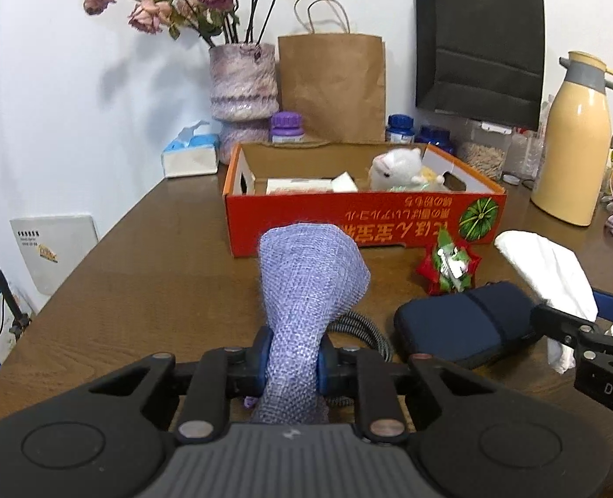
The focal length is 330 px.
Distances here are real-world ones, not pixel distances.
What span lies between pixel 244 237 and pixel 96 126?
0.657m

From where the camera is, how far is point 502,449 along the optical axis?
1.79 inches

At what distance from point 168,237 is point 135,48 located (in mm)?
539

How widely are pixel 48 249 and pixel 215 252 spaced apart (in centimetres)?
91.3

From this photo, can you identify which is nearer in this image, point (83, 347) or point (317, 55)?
point (83, 347)

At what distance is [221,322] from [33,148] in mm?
921

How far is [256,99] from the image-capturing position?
1.773ft

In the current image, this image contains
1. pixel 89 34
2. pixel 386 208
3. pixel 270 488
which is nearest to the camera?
pixel 270 488

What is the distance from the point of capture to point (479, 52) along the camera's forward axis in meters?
0.477

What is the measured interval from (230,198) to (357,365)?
0.239m

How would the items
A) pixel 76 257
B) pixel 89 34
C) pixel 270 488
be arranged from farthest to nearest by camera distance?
1. pixel 76 257
2. pixel 89 34
3. pixel 270 488

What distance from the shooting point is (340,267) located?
168mm

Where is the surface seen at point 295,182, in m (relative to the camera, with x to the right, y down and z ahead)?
(-0.016, -0.093, 0.454)

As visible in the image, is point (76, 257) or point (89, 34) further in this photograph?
point (76, 257)

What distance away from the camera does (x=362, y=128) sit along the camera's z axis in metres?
0.599

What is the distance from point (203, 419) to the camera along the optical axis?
0.201 ft

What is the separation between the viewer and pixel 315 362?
0.111 meters

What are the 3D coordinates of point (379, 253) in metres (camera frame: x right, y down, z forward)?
(0.079, 0.004, 0.349)

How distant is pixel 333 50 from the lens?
0.532 meters

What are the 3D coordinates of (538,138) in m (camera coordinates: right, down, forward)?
(0.588, -0.278, 0.637)

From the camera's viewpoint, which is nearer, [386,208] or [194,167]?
[386,208]

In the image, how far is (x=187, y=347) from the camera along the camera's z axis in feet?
0.761

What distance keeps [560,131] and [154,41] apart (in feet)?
2.754
